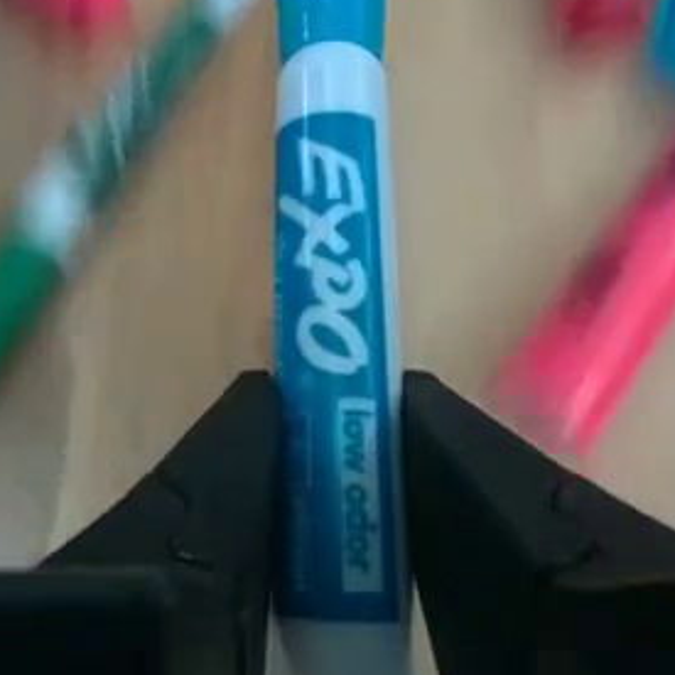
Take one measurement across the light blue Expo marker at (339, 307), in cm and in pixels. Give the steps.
Real size ~ 1.5 cm
Edges: (273, 309), (396, 306)
Apparent size = sqrt((396 - 273)**2 + (309 - 306)**2) = 123 px
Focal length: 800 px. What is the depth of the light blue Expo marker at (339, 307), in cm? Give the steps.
Distance = focal length * real size / apparent size = 800 * 1.5 / 123 = 9.8 cm
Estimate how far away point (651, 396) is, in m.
0.144
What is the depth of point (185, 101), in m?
0.162
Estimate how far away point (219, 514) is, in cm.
6.7
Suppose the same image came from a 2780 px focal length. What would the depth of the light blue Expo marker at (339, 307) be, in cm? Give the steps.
Distance = focal length * real size / apparent size = 2780 * 1.5 / 123 = 33.9 cm
